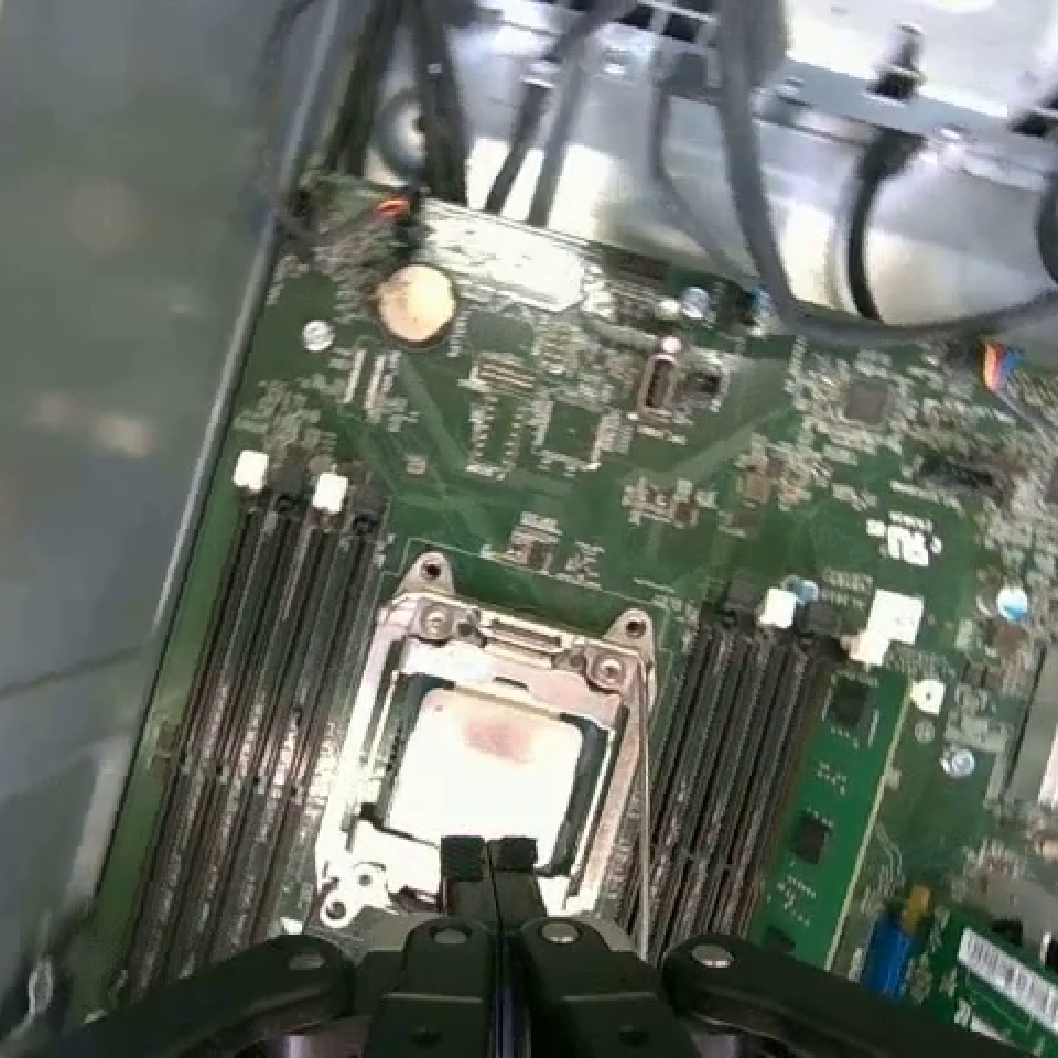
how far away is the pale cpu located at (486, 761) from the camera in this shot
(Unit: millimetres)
223 mm

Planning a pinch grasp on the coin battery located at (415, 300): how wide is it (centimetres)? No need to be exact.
2 cm

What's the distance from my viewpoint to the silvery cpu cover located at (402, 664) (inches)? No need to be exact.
9 in

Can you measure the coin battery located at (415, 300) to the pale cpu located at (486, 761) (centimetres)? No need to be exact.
12 cm

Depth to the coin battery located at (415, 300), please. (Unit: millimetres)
227 mm

